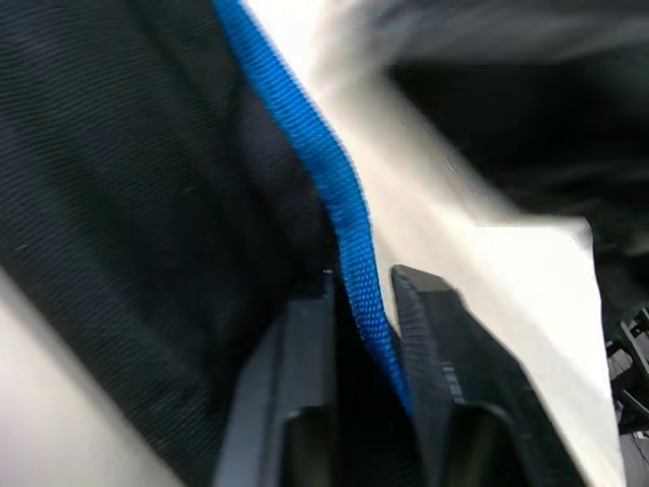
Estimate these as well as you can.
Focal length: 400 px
When you look at this picture and think about how far things are from the camera, which would you say is nearer, the spot at pixel (x=173, y=455) or the spot at pixel (x=204, y=29)?
The spot at pixel (x=173, y=455)
what depth is the blue edging located at (x=350, y=255) at
[centimetres] Round it.
9 cm
Is the spot at pixel (x=475, y=321) at less than 20 cm from the camera?
Yes
What's the distance to the spot at pixel (x=80, y=26) from the camera position? [centimetres] Round it.
7 cm
Does the spot at pixel (x=372, y=344) lie beyond 20 cm of the camera?
No
Find the depth of the spot at pixel (x=249, y=151). [centimetres] Round it.
9 cm
distance camera the spot at pixel (x=298, y=136)
[centimetres] Round it.
9 cm
